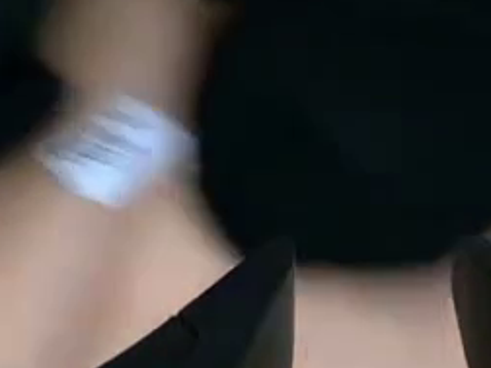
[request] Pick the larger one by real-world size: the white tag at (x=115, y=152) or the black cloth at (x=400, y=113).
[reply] The black cloth
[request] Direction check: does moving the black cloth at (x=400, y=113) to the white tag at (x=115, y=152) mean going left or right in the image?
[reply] Left
